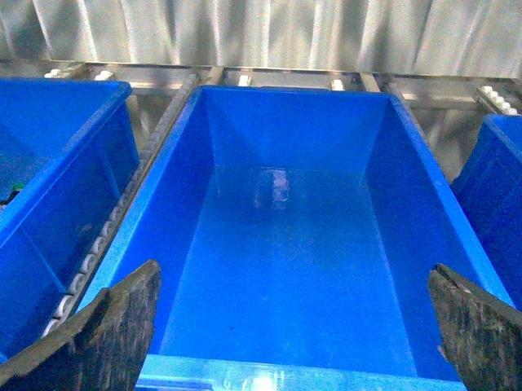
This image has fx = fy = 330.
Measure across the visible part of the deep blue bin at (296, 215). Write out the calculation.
Real size ≈ 36.0 cm
Opposite edges: (116, 235), (478, 241)
Size in pixels = √((478 − 116)² + (241 − 235)²) = 362 px
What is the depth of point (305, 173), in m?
0.69
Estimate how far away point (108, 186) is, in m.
0.54
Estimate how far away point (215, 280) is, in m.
0.48
